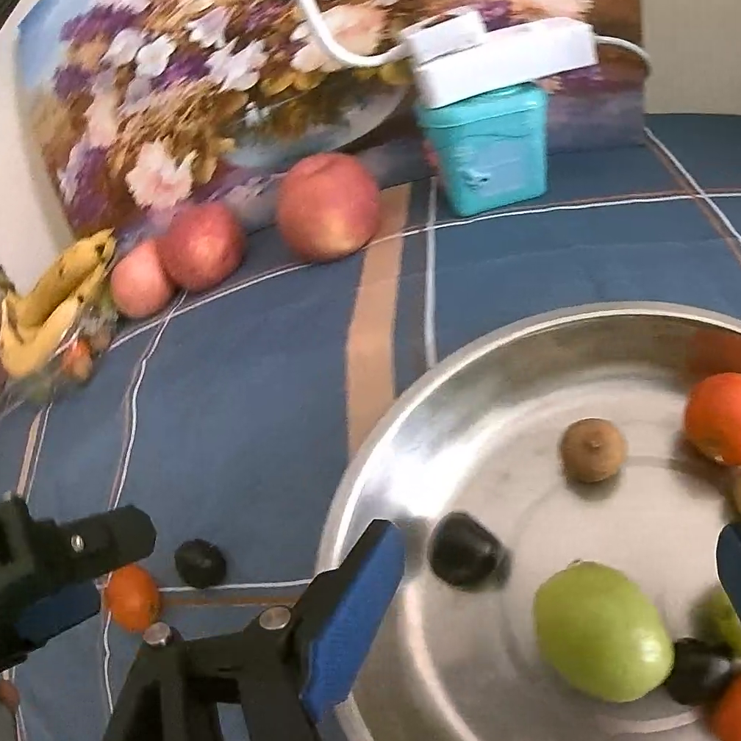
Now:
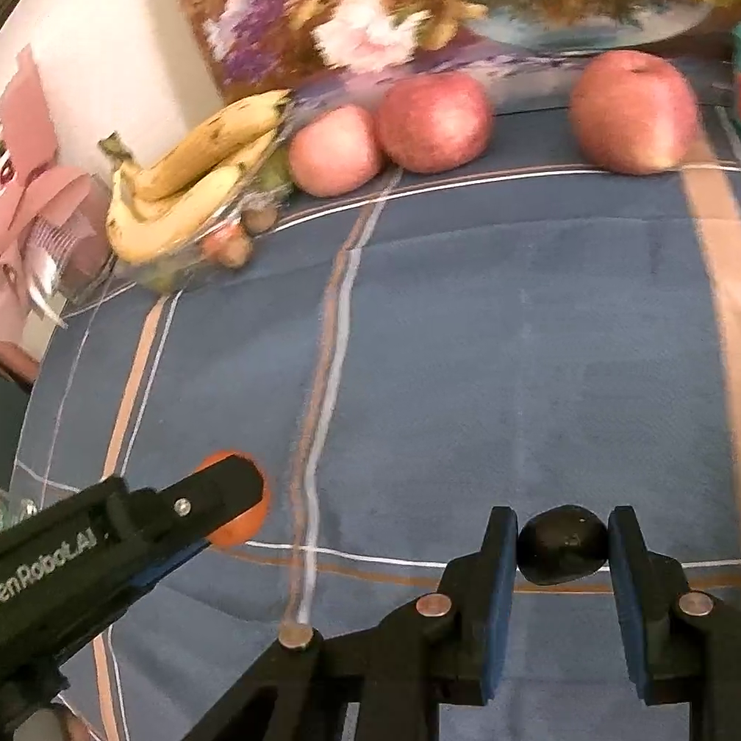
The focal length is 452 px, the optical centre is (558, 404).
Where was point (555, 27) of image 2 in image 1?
[286, 144]
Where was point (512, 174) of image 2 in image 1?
[251, 280]
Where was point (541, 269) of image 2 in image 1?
[242, 356]
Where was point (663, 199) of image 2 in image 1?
[338, 277]
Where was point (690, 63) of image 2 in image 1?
[403, 144]
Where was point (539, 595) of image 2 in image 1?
[217, 607]
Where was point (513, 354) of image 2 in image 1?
[215, 426]
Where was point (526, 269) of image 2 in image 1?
[233, 358]
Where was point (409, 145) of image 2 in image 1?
[180, 270]
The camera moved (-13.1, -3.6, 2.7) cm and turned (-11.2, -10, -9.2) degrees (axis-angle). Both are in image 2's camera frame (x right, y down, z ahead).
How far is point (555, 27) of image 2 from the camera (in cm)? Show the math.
In image 1: (286, 144)
Lens distortion: too large to triangulate
Depth ≈ 22.4 cm
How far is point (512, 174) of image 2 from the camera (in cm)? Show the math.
In image 1: (251, 280)
Lens distortion: too large to triangulate
Depth ≈ 24.8 cm
